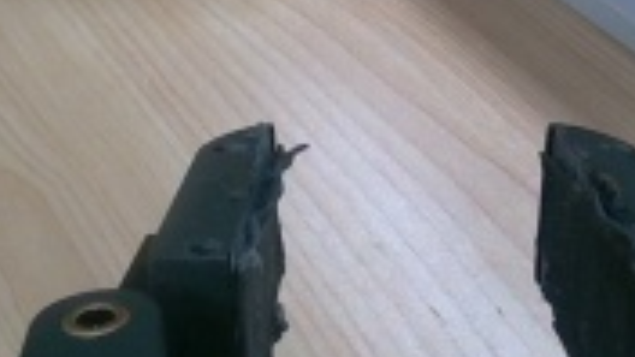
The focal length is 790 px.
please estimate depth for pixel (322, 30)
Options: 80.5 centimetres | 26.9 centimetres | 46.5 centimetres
26.9 centimetres

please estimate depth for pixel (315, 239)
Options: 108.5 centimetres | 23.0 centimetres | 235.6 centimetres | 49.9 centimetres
23.0 centimetres

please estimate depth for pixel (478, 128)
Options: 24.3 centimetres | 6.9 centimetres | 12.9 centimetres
24.3 centimetres

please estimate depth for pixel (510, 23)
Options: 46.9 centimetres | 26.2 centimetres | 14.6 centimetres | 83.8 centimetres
26.2 centimetres

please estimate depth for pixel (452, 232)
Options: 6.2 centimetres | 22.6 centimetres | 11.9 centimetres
22.6 centimetres

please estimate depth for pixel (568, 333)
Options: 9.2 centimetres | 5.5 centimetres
9.2 centimetres

